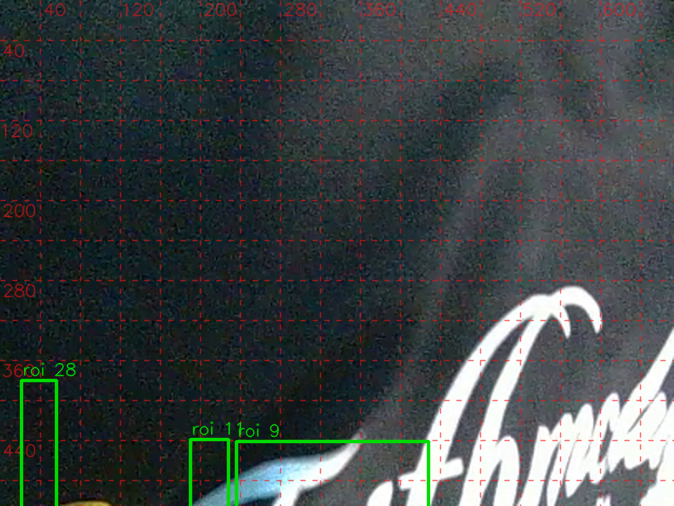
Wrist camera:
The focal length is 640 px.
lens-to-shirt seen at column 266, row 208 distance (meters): 0.102
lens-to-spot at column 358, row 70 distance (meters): 0.109
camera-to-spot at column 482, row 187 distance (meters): 0.124
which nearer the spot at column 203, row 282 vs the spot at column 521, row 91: spot at column 203, row 282
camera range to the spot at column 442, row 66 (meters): 0.118
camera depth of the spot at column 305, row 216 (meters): 0.106
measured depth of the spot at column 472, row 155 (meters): 0.121
